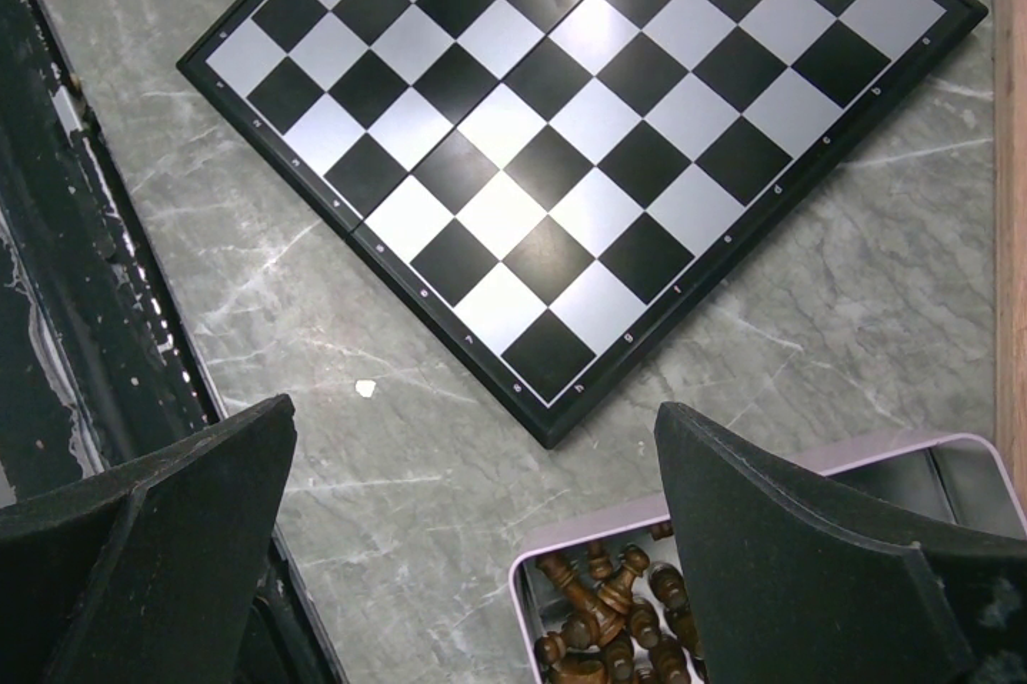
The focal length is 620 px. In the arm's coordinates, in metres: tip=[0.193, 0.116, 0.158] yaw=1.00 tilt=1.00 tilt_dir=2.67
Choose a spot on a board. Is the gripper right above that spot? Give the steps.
Board: pixel (553, 152)
Going straight down, the gripper lands at: (526, 415)
Offset right in the image ≈ 0.013 m
Offset up in the image ≈ 0.124 m
Image right, in the arm's axes = (cos(yaw), sin(yaw)) = (cos(1.00), sin(1.00)) = (0.540, 0.841)
Image up, in the arm's axes = (-sin(yaw), cos(yaw)) = (-0.841, 0.540)
Move = offset right · image right + offset up · image up = 0.013 · (0.540, 0.841) + 0.124 · (-0.841, 0.540) = (-0.097, 0.078) m
Target = tip + move = (0.193, 0.116) + (-0.097, 0.078) = (0.096, 0.194) m
Distance to move = √((-0.097)² + 0.078²) = 0.124 m
Lined up (within 0.02 m)? 0.124 ≥ 0.02, so no
